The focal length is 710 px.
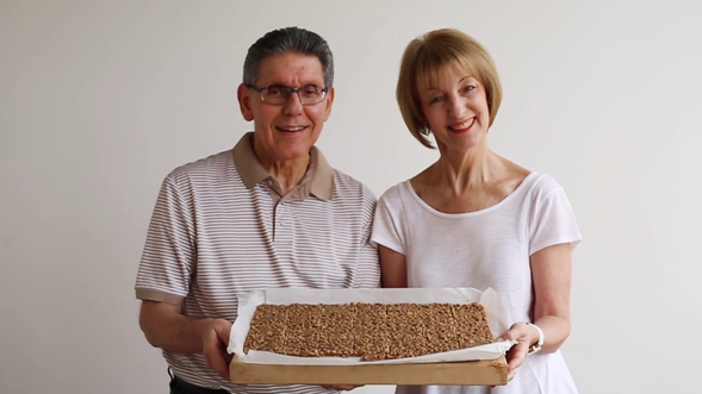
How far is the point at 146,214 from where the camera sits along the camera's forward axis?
297cm

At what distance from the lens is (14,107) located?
2.97 meters

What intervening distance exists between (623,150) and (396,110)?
0.99 m

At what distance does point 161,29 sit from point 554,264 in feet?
6.45

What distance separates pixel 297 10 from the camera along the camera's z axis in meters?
3.00

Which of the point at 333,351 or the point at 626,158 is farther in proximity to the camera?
the point at 626,158

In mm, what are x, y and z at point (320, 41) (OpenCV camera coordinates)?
(-83, -420, 1913)

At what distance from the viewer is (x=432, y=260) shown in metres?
1.86

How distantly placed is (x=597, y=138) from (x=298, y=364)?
2.06 meters

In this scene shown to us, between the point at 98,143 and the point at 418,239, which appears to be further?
the point at 98,143

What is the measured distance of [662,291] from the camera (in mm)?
3055

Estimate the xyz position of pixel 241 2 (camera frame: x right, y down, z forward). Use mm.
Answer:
(-460, -815, 2986)

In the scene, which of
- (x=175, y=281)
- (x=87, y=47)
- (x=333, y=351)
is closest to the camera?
(x=333, y=351)

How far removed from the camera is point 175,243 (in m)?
1.84

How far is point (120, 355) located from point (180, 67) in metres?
1.24

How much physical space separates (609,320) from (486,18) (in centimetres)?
140

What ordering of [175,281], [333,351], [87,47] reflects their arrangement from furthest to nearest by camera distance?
[87,47]
[175,281]
[333,351]

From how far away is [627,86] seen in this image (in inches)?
120

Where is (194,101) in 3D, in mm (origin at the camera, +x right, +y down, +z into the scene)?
(-652, -398, 2974)

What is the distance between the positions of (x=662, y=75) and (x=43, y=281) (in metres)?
2.76

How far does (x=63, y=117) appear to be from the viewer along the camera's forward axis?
9.72 ft

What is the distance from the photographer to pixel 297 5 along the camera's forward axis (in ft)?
9.84

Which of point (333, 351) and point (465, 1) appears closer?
point (333, 351)
